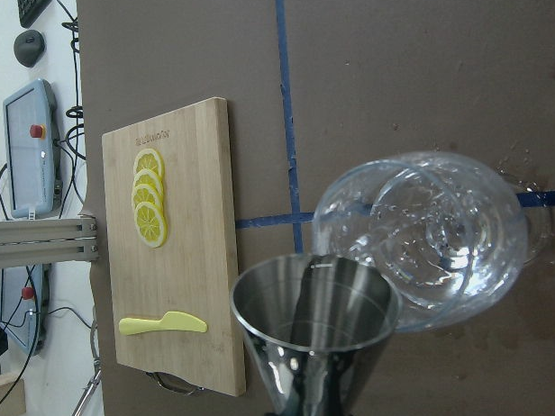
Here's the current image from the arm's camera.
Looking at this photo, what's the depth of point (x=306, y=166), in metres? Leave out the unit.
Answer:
0.408
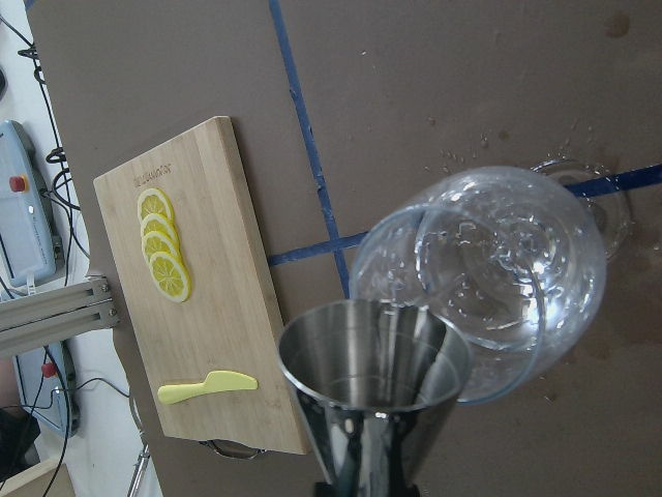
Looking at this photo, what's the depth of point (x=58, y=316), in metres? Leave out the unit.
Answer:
0.576
